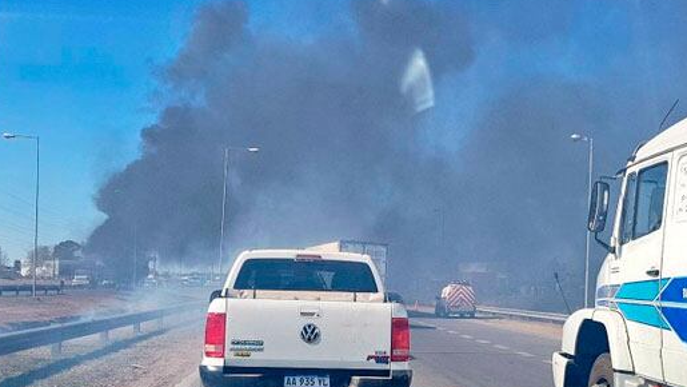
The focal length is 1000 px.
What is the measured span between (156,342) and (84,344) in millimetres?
2893

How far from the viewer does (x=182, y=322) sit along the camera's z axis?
3455 centimetres

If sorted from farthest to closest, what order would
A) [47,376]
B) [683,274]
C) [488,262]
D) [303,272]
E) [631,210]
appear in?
[488,262], [47,376], [303,272], [631,210], [683,274]

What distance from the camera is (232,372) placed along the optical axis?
877cm

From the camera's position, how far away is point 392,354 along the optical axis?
29.2ft

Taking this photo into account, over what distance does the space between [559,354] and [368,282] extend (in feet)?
6.83

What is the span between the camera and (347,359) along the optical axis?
885 centimetres

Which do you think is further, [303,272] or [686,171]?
[303,272]

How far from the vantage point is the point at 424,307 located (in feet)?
203

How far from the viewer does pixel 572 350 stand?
9.32 meters

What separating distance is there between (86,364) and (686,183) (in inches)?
497

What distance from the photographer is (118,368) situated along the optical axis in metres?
17.0

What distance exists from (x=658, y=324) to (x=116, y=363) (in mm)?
12560

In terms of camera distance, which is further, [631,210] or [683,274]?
[631,210]

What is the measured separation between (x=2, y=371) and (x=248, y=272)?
667 cm

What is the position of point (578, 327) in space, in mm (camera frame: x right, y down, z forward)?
(2185, 1248, 9261)

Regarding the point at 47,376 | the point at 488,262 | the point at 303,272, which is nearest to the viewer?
the point at 303,272

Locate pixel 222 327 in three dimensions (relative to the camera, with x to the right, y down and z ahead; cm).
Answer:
(-105, 117, 875)

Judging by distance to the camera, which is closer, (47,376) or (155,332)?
(47,376)

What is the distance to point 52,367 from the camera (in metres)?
16.4

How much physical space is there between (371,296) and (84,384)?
20.2 ft

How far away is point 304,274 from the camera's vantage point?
10.7 metres

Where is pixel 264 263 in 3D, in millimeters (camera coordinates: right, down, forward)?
(-814, 726, 10403)
